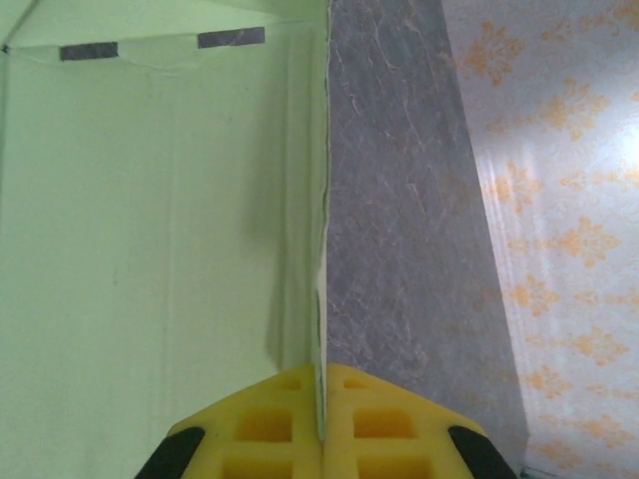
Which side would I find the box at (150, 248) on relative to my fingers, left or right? left
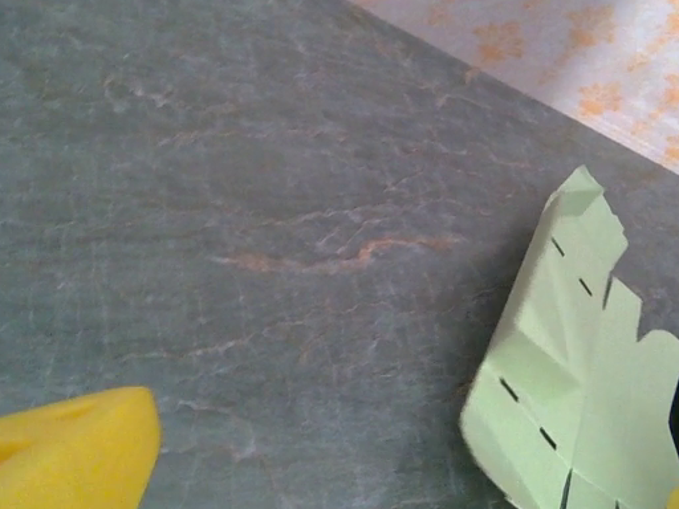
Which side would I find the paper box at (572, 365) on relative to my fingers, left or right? right
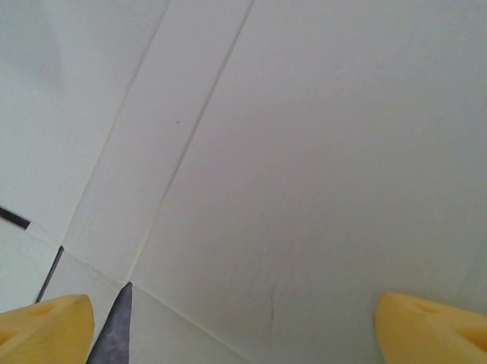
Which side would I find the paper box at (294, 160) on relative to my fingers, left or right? right
